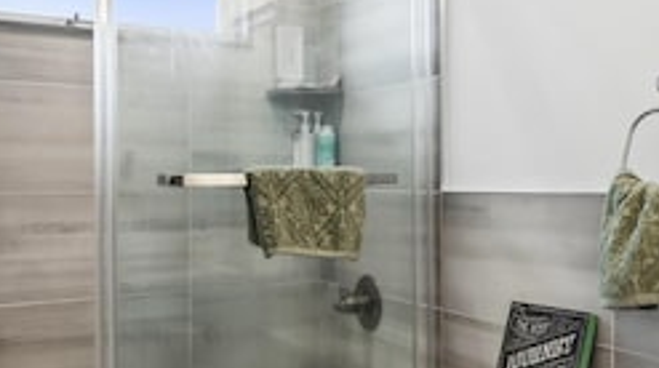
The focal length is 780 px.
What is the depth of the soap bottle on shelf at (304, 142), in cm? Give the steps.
Opposite edges: (304, 111), (303, 168)
Physical size ~ 13.8 cm
Size in the image = sqrt((304 - 303)**2 + (168 - 111)**2) = 57 px
Distance = focal length * physical size / size in the image = 780 * 13.8 / 57 = 188.8 cm
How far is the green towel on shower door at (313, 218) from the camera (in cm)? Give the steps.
Opposite edges: (246, 212), (366, 212)
Physical size ~ 28.6 cm
Size in the image = 366 - 246 = 120 px
Distance = focal length * physical size / size in the image = 780 * 28.6 / 120 = 185.9 cm
